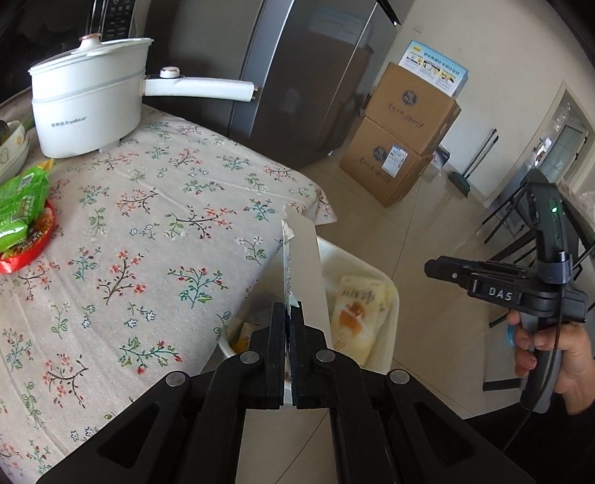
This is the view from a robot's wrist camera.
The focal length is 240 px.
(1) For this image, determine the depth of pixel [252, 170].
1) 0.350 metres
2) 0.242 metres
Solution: 1)
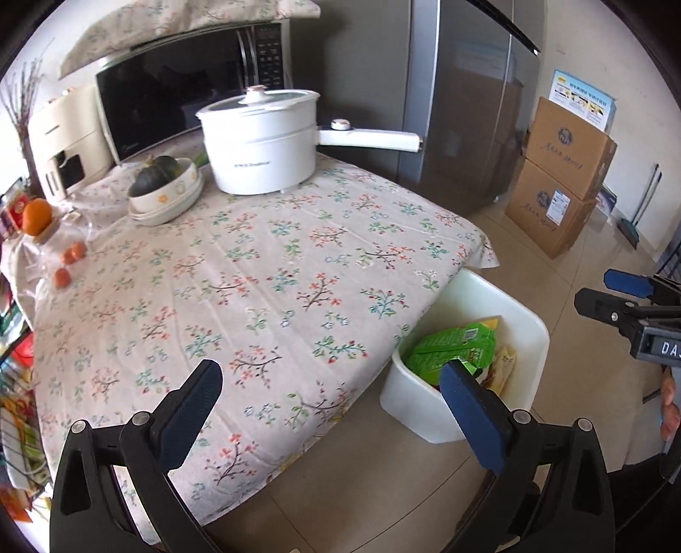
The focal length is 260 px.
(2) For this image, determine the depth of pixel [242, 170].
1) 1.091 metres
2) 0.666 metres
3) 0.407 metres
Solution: 3)
